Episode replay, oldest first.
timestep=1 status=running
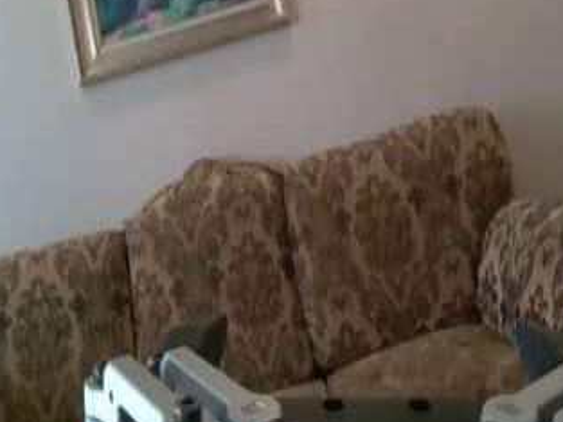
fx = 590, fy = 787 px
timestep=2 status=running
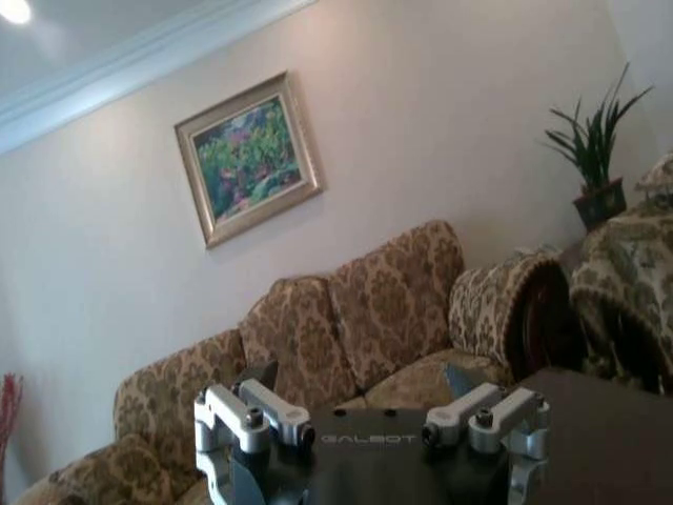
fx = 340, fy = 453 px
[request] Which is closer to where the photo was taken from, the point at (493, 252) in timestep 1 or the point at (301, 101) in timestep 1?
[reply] point at (493, 252) in timestep 1
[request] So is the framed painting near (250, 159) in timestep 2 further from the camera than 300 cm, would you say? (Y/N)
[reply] N
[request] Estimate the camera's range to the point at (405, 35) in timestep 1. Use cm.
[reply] 219
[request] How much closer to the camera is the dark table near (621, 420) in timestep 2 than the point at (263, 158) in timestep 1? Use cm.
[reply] 164
